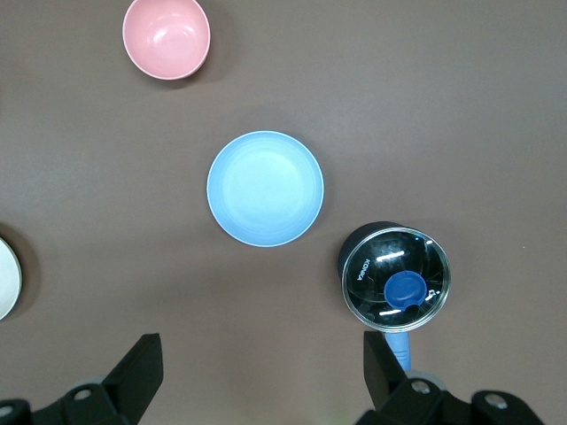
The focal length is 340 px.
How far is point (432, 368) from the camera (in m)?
0.66
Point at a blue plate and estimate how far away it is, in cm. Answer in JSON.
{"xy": [264, 183], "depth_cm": 61.0}
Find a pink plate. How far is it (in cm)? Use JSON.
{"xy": [166, 33], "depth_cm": 57.0}
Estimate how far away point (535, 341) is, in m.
0.64
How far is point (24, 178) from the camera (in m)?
0.61
